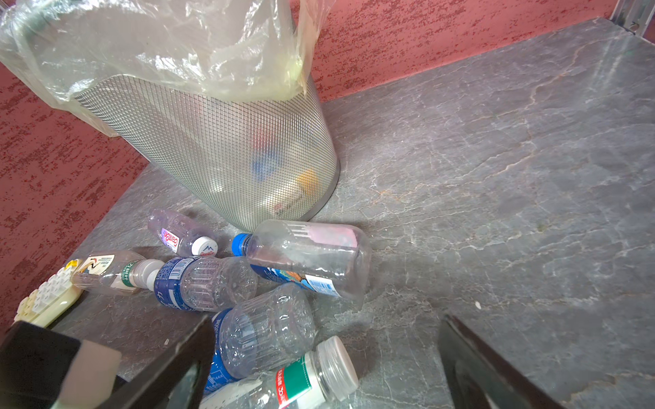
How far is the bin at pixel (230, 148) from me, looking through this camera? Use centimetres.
23.8 cm

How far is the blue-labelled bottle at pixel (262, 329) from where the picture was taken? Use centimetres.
20.5 cm

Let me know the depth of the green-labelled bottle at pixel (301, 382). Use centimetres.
17.9 cm

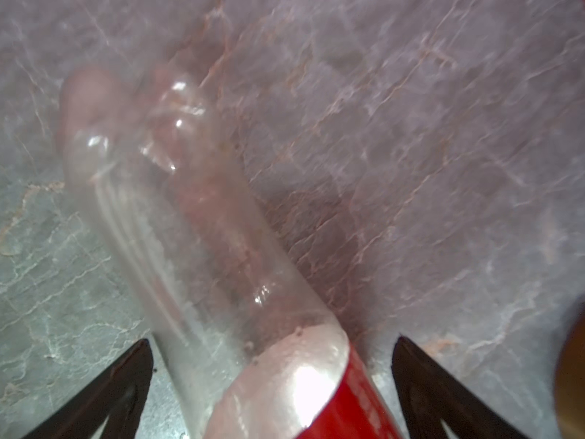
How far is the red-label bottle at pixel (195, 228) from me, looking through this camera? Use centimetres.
12.2 cm

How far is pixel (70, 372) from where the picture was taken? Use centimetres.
11.8 cm

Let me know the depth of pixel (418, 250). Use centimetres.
13.1 cm

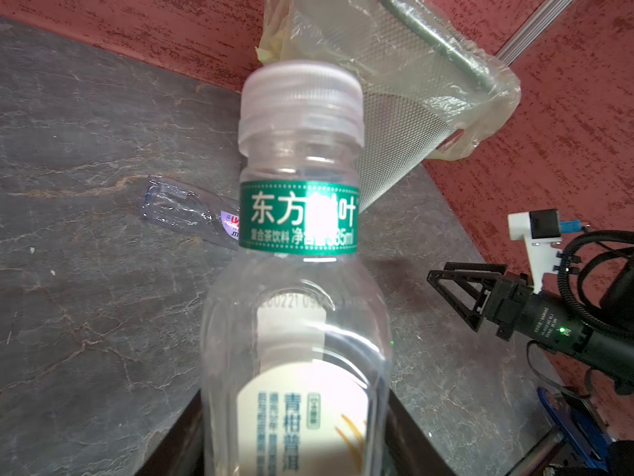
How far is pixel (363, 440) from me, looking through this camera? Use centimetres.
6.4 cm

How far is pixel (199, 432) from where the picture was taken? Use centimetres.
6.8 cm

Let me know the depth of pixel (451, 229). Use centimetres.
73.7 cm

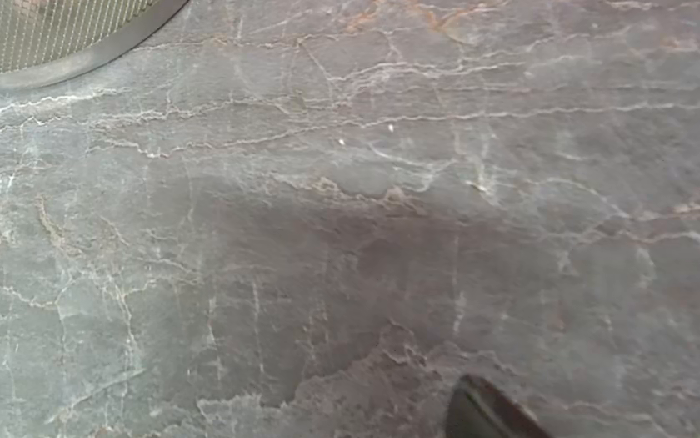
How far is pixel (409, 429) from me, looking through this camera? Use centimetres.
19.4 cm

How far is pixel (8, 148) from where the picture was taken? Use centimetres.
20.8 cm

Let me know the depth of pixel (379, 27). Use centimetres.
23.4 cm

